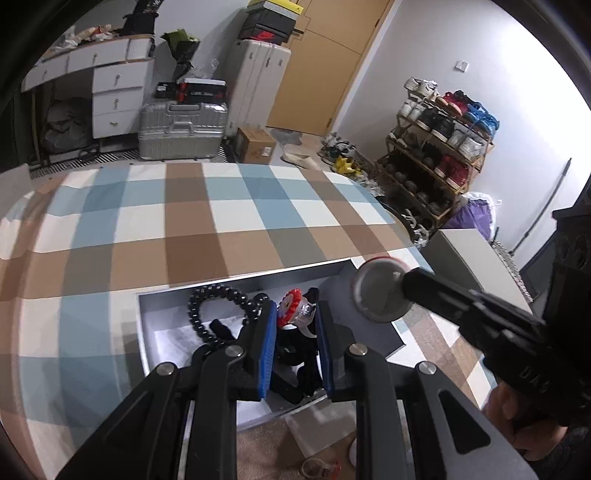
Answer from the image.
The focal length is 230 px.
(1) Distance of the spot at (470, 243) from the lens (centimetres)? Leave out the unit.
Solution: 43.3
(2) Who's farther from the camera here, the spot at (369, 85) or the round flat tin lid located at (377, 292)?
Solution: spot at (369, 85)
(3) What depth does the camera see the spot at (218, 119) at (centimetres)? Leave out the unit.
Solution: 98.6
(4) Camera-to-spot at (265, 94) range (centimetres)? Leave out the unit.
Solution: 114.7
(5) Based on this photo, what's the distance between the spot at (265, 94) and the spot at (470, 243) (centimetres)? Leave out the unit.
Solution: 133.9
